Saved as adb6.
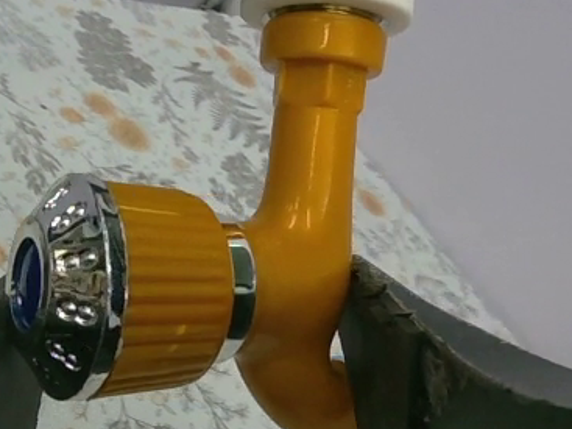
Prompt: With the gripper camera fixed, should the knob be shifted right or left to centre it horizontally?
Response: right

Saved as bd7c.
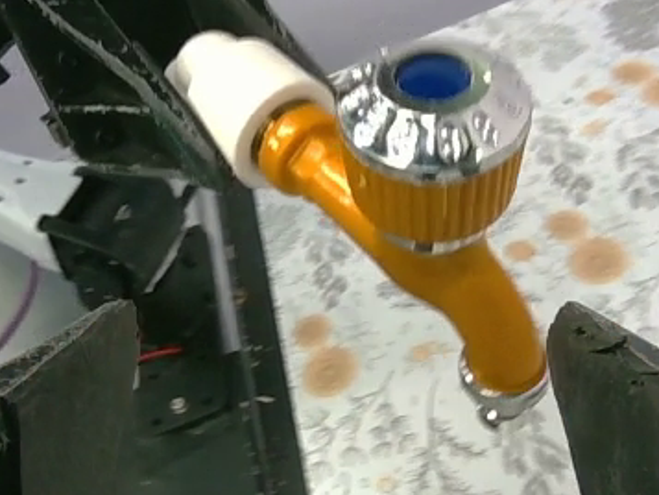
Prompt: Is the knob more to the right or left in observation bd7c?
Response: right

